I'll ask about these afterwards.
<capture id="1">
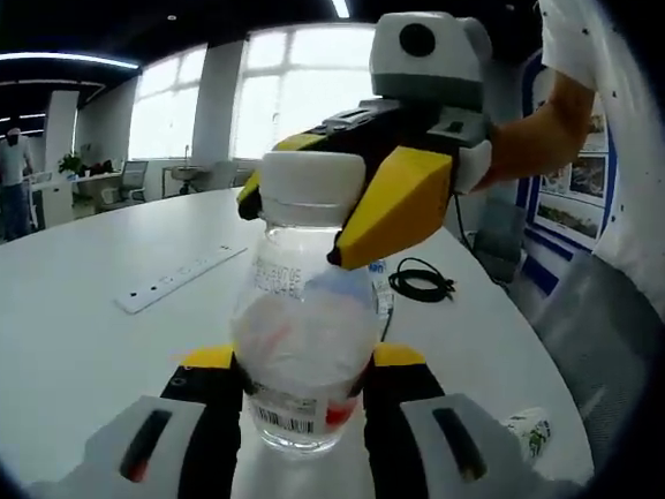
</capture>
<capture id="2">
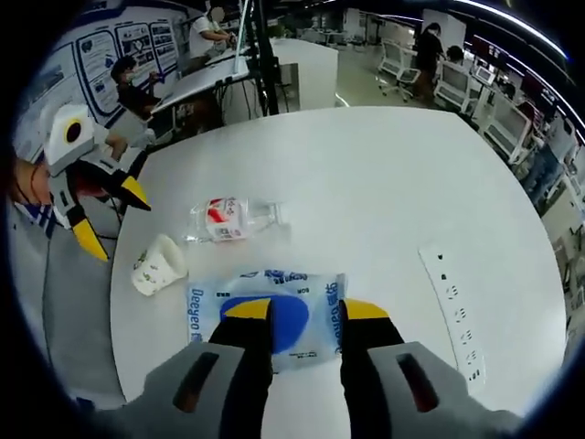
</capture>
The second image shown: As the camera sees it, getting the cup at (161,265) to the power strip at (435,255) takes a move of 39 centimeters to the right, 0 centimeters up and 5 centimeters forward.
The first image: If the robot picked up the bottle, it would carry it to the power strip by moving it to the left in the frame.
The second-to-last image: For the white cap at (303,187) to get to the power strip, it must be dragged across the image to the left.
